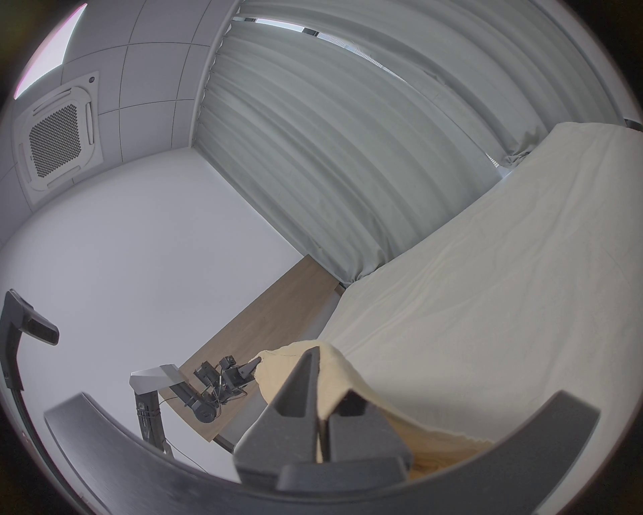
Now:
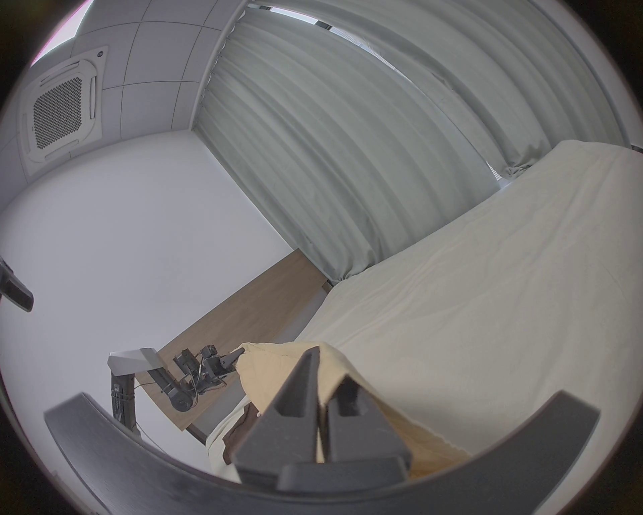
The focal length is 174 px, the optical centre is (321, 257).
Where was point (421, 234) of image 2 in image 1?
[428, 230]
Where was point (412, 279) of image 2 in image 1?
[423, 276]
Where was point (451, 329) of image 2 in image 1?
[465, 322]
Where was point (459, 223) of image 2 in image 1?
[465, 216]
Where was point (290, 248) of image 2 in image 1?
[301, 255]
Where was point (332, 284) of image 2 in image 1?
[344, 286]
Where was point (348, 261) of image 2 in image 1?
[358, 263]
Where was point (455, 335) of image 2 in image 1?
[470, 328]
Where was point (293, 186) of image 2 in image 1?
[298, 194]
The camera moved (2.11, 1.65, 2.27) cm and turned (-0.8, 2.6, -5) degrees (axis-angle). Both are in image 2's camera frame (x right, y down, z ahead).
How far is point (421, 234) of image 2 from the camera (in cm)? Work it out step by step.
Match in image 1: (428, 230)
Lens distortion: too large to triangulate
Estimated depth ≈ 101.1 cm
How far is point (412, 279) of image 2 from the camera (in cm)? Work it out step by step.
Match in image 1: (423, 276)
Lens distortion: too large to triangulate
Estimated depth ≈ 69.2 cm
